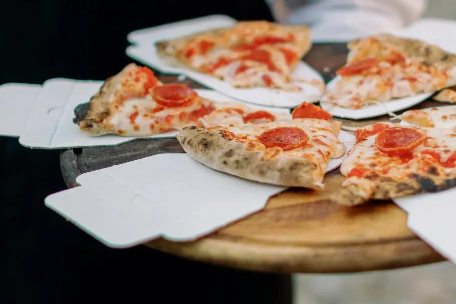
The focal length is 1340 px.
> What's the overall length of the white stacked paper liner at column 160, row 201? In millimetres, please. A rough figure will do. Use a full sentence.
The longest side of the white stacked paper liner at column 160, row 201 is approximately 212 millimetres.
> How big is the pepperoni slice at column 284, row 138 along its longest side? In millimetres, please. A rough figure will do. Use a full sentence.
Tip to tip, the pepperoni slice at column 284, row 138 measures about 40 millimetres.
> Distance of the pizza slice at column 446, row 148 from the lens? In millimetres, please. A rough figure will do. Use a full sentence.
The distance between the camera and the pizza slice at column 446, row 148 comes out to 1021 millimetres.
